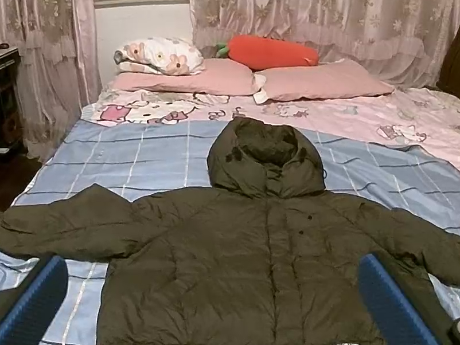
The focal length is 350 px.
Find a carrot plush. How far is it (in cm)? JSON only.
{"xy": [268, 53], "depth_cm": 177.8}
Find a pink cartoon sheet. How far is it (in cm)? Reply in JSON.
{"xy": [429, 116], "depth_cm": 142.2}
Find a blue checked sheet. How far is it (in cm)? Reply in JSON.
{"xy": [130, 156], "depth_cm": 108.6}
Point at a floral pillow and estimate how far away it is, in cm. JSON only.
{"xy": [163, 55], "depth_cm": 158.9}
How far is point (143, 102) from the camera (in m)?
1.505
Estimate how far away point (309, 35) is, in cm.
185.2
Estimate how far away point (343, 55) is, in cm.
188.9
